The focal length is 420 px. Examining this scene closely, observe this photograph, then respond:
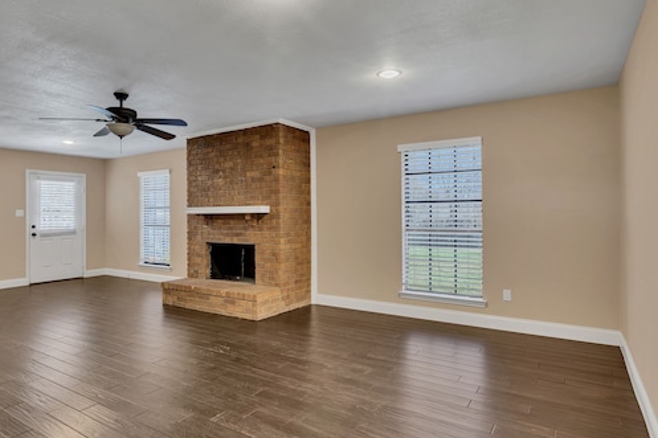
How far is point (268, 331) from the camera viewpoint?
4587mm

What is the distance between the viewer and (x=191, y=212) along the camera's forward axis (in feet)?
19.8

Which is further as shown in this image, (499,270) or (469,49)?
(499,270)

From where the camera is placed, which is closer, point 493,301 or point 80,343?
point 80,343

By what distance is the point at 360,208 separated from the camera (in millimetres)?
5573

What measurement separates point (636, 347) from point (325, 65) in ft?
10.2

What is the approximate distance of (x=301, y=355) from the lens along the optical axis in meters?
3.84

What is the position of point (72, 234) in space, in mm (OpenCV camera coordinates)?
(-5085, 312, 7982)

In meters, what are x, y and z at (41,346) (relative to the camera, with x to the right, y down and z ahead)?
(-2.82, 1.24, 3.97)

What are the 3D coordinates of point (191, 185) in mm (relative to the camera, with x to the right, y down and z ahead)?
(-2084, -503, 6192)

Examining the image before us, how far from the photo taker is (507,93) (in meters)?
4.35

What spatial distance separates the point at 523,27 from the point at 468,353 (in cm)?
273

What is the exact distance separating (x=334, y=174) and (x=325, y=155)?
1.00ft

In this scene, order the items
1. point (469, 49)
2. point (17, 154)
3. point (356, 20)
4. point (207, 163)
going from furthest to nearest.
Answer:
point (17, 154) > point (207, 163) > point (469, 49) > point (356, 20)

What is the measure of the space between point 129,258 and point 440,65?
712cm

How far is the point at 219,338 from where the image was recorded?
431cm

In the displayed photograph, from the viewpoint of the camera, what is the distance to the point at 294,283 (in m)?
5.71

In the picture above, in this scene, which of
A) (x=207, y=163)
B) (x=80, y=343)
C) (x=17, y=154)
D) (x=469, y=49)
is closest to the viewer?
(x=469, y=49)

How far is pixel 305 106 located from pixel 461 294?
2792 millimetres

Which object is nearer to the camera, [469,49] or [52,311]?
[469,49]

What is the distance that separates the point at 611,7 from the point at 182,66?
2981mm

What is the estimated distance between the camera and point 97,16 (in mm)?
2431

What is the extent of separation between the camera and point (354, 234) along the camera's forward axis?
222 inches
